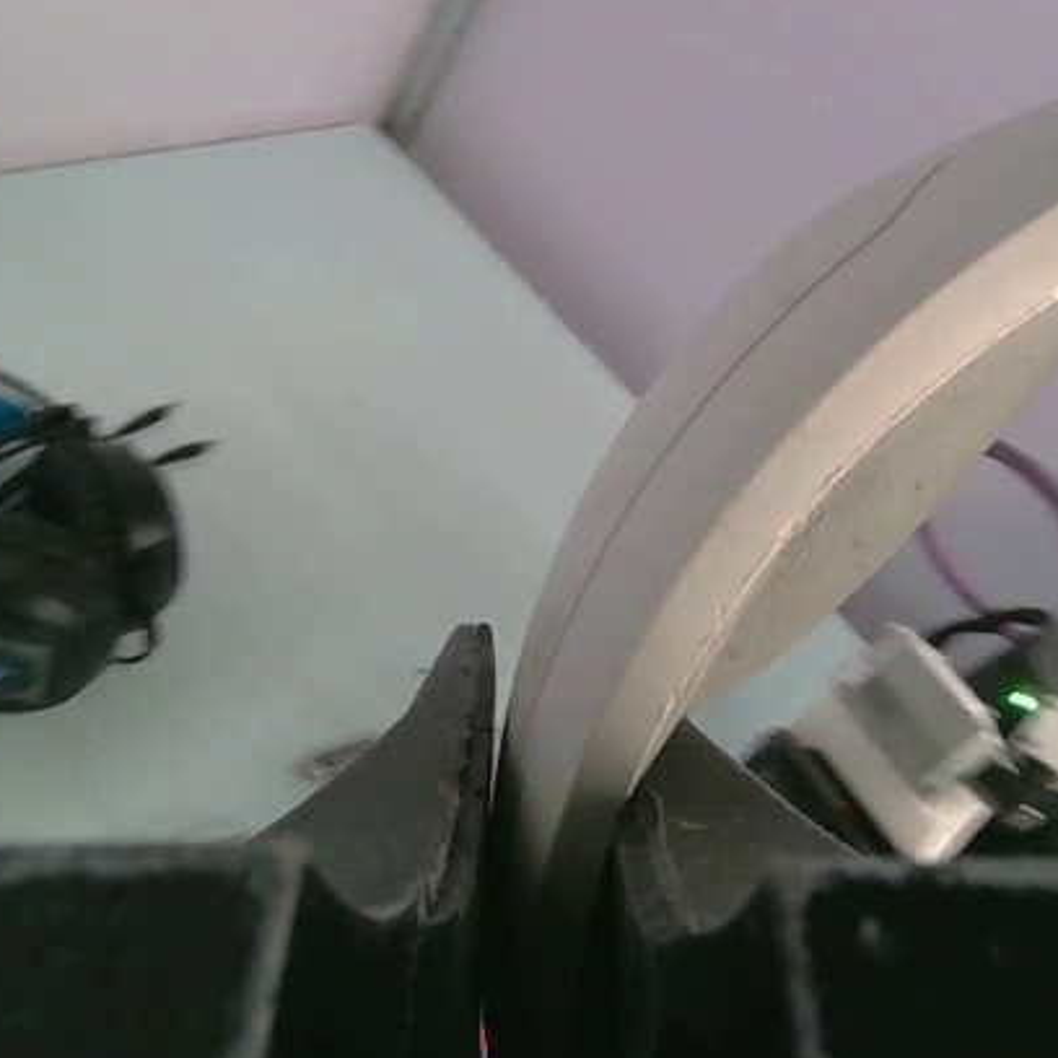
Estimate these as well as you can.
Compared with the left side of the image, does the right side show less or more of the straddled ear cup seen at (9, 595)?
less
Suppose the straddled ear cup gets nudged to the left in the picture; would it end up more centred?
no
